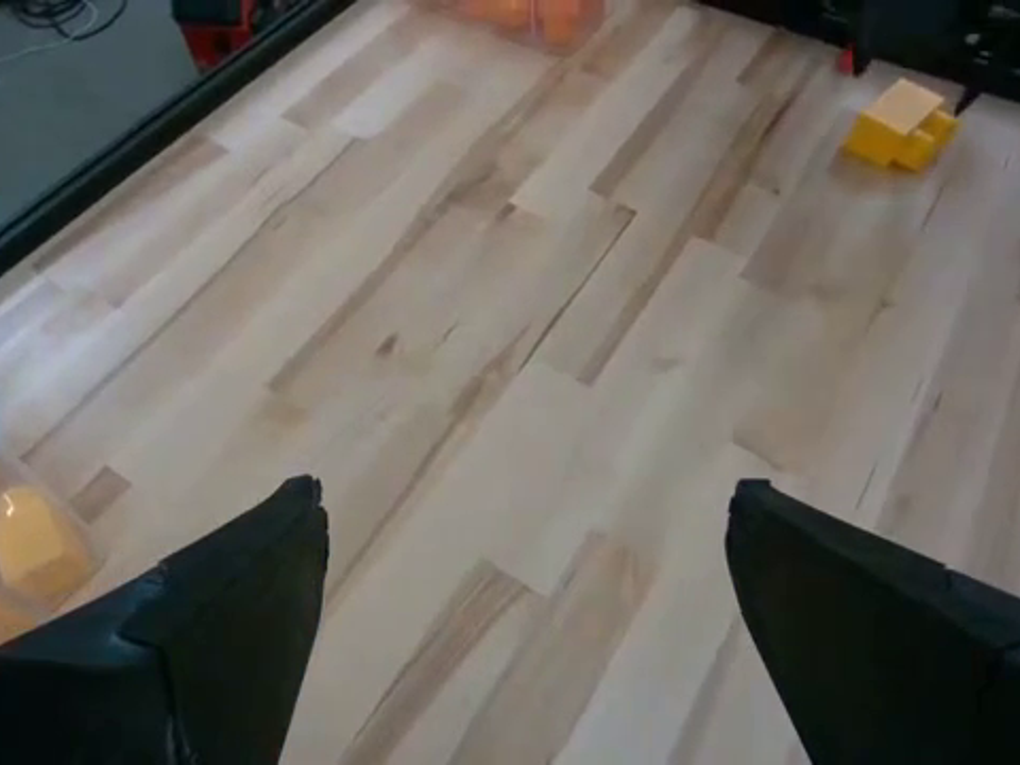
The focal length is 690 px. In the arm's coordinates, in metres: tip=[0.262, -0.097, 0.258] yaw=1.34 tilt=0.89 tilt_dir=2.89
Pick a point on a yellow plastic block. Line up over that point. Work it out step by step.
Yellow plastic block: pixel (39, 545)
Going straight down, the gripper lands at: (476, 710)
Offset right in the picture ≈ -0.229 m
Offset up in the picture ≈ 0.075 m
Picture right, in the arm's axes = (cos(yaw), sin(yaw)) = (cos(1.34), sin(1.34)) = (0.229, 0.973)
Picture up, in the arm's axes = (-sin(yaw), cos(yaw)) = (-0.973, 0.229)
Move = offset right * picture right + offset up * picture up = -0.229 * (0.229, 0.973) + 0.075 * (-0.973, 0.229) = (-0.125, -0.206) m
New position = tip + move = (0.262, -0.097) + (-0.125, -0.206) = (0.137, -0.303) m
Length of the move = sqrt((-0.125)^2 + (-0.206)^2) = 0.241 m
Already lined up (within 0.02 m)? 0.241 >= 0.02, so no
